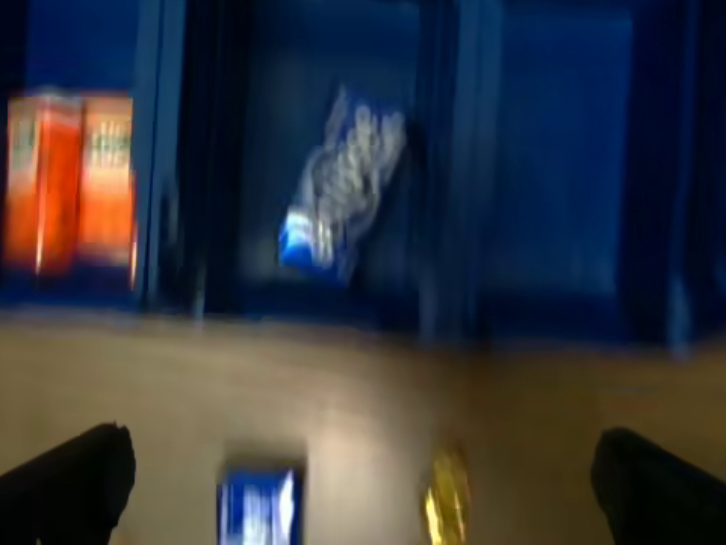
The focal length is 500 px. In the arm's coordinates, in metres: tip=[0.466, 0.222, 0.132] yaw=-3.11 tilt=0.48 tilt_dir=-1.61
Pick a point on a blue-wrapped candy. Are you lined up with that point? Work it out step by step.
Blue-wrapped candy: pixel (339, 180)
Where the gripper would land: (359, 334)
Offset right in the picture ≈ -0.011 m
Offset up in the picture ≈ 0.068 m
Picture right, in the arm's axes = (cos(yaw), sin(yaw)) = (cos(-3.11), sin(-3.11)) = (-1.000, -0.032)
Picture up, in the arm's axes = (-sin(yaw), cos(yaw)) = (0.032, -1.000)
Move = offset right × picture right + offset up × picture up = -0.011 × (-1.000, -0.032) + 0.068 × (0.032, -1.000) = (0.013, -0.068) m
New position = tip + move = (0.466, 0.222) + (0.013, -0.068) = (0.479, 0.154) m
Length of the move = √(0.013² + (-0.068)²) = 0.069 m
Lined up (within 0.02 m)? 0.069 ≥ 0.02, so no
